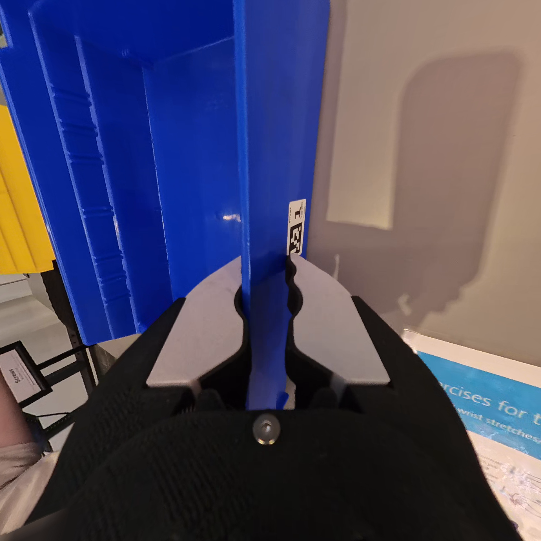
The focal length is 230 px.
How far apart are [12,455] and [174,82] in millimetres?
632

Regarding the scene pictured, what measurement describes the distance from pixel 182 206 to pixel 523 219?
259mm

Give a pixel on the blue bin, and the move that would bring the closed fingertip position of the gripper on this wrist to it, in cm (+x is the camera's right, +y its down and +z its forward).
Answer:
[190,175], offset (-7.7, -8.7, 7.7)

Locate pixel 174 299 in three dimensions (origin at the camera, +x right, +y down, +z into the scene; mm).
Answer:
(-125, 37, 294)

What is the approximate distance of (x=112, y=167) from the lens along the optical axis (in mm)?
210

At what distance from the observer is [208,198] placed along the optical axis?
21.9 cm

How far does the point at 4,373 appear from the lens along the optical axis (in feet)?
2.715

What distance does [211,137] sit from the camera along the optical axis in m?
0.199

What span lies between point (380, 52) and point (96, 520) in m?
0.209

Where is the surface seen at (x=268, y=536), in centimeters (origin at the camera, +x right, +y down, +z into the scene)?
(0.0, 4.3, 3.7)

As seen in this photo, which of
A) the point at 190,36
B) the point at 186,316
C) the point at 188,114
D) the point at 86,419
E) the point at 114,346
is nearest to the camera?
the point at 86,419

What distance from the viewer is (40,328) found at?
2.338 meters

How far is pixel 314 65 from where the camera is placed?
4.88 inches

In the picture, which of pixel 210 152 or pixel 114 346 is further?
pixel 114 346

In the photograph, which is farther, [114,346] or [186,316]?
[114,346]

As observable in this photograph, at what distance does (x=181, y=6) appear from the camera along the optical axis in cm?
14.8

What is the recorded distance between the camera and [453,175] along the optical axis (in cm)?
12.7

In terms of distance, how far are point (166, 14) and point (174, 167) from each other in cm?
10.6
